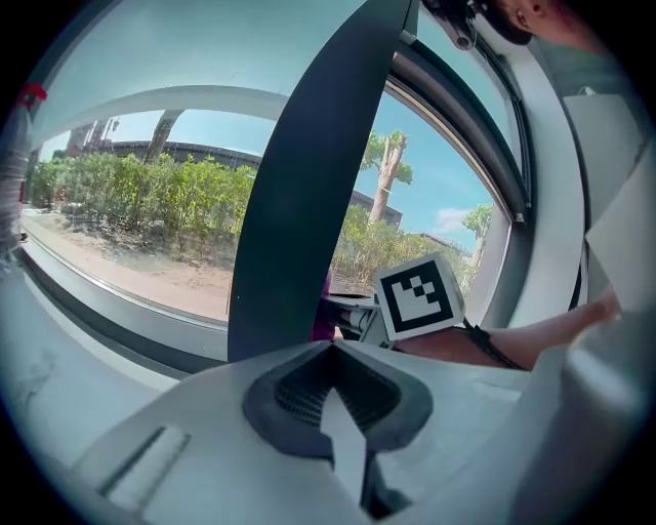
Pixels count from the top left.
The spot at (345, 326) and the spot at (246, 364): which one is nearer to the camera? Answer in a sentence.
The spot at (246, 364) is the nearer one.
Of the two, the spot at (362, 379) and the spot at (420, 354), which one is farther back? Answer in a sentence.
The spot at (420, 354) lies farther out.
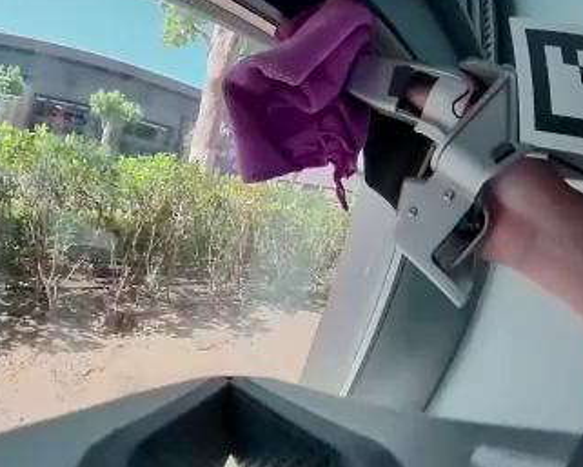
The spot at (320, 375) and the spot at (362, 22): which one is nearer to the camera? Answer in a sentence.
The spot at (362, 22) is the nearer one.
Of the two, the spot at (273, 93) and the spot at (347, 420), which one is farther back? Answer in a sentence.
The spot at (273, 93) lies farther out.
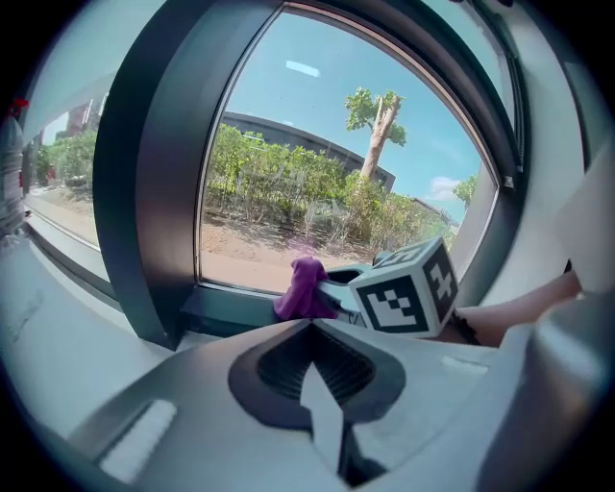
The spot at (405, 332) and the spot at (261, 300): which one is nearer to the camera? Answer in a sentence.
The spot at (405, 332) is the nearer one.
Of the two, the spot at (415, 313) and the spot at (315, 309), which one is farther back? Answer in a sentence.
The spot at (315, 309) lies farther out.
